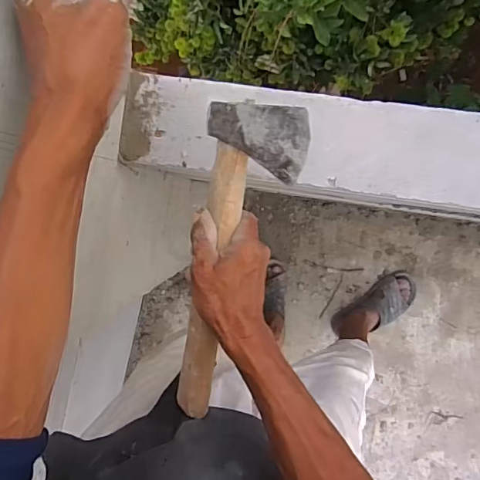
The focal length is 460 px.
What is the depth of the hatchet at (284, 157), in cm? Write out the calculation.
Edges: (236, 101), (201, 418)
Real span ~ 30.9 cm
Span in pixels = sqrt((236 - 201)**2 + (418 - 101)**2) = 319 px
Distance = focal length * real span / span in pixels = 460 * 30.9 / 319 = 44.6 cm
